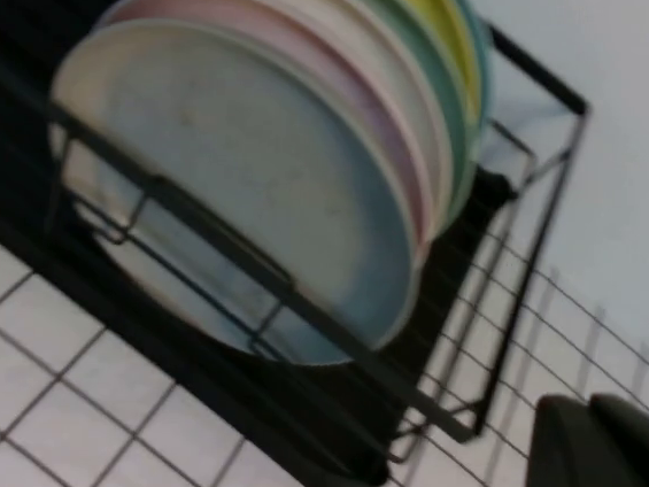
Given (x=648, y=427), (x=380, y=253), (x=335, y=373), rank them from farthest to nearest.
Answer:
1. (x=335, y=373)
2. (x=380, y=253)
3. (x=648, y=427)

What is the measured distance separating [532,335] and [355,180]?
1.045 ft

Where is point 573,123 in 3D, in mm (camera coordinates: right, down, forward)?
(190, -92, 541)

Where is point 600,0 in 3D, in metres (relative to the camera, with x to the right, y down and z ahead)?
(0.184, -0.162, 0.476)

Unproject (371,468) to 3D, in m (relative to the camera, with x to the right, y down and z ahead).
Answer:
(0.027, 0.130, 0.403)

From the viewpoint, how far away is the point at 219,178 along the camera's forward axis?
1.131 feet

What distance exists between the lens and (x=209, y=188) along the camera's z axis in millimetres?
351

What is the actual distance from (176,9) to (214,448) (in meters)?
0.235

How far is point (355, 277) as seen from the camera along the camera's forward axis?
1.131ft

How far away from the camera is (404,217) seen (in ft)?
1.001

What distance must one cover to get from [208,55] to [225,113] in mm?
27

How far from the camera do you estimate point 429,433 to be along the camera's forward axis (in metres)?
0.473

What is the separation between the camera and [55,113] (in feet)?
1.002

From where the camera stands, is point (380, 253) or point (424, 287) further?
point (424, 287)

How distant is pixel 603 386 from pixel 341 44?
0.413 meters

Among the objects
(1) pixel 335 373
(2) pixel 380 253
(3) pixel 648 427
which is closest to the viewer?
(3) pixel 648 427

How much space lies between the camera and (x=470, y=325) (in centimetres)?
53.1

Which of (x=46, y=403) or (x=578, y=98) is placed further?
(x=578, y=98)

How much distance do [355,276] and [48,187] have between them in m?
0.193

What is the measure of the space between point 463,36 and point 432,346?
217 millimetres

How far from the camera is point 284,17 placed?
11.53 inches

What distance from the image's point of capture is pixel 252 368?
40.8 centimetres

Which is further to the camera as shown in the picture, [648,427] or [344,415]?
[344,415]
